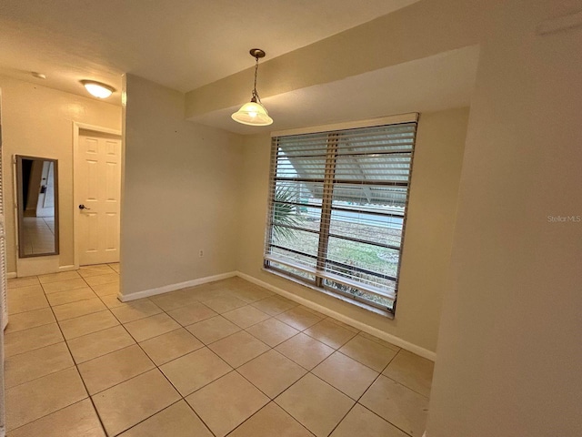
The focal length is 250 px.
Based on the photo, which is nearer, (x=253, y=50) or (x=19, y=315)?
(x=253, y=50)

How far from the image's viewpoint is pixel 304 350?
7.49ft

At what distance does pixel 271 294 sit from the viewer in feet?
11.5

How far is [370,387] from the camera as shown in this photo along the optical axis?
189 centimetres

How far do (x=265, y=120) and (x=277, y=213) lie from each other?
1.80 meters

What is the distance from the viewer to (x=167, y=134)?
3109mm

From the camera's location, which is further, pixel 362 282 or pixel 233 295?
pixel 233 295

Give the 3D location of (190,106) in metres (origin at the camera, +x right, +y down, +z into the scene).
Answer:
(-1.24, -1.38, 3.11)

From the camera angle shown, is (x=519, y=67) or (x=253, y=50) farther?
(x=253, y=50)

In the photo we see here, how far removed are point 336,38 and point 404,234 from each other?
1.76 meters

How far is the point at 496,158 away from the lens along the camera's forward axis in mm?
1196

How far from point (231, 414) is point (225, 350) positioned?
65cm

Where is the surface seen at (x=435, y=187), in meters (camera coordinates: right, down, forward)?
(1.30, -0.28, 2.26)

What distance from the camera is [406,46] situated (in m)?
1.49

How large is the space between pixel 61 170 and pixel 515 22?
4934 mm

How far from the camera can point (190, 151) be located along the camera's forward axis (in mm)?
3348

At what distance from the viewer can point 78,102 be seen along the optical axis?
3590 mm

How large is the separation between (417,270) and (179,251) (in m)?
2.91

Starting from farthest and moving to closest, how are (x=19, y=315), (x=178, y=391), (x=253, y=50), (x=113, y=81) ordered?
(x=113, y=81) > (x=19, y=315) > (x=253, y=50) > (x=178, y=391)

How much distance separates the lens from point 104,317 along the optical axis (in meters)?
2.58

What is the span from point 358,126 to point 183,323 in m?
2.76

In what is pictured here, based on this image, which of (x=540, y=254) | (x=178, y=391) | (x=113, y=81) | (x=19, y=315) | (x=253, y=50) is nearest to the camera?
(x=540, y=254)

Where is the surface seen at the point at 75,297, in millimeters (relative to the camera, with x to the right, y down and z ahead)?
(-2539, 929, 2961)
